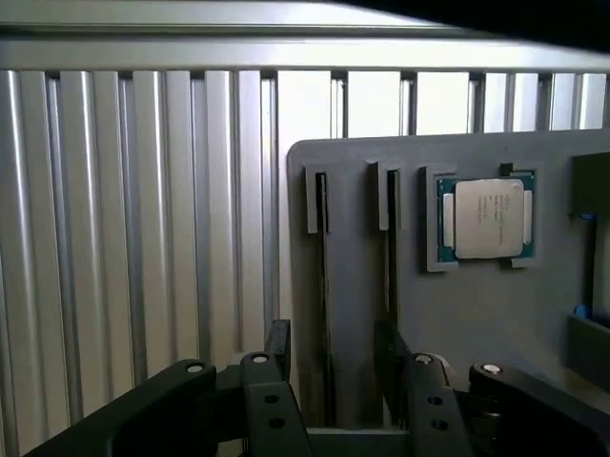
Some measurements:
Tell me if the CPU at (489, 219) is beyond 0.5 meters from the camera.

no

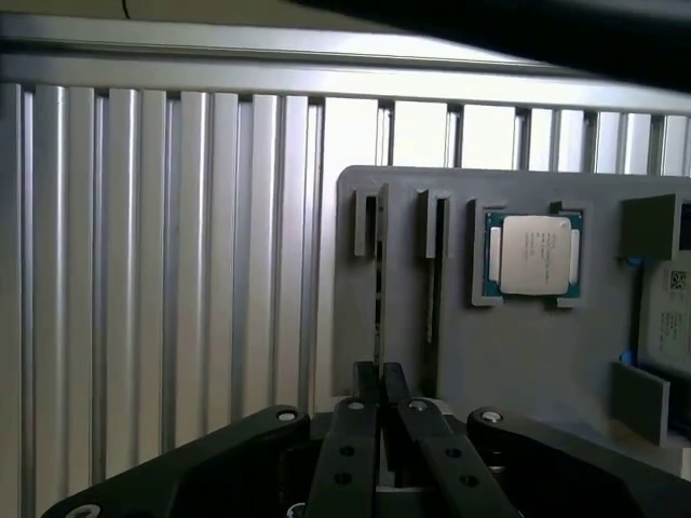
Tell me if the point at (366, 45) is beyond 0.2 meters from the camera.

yes

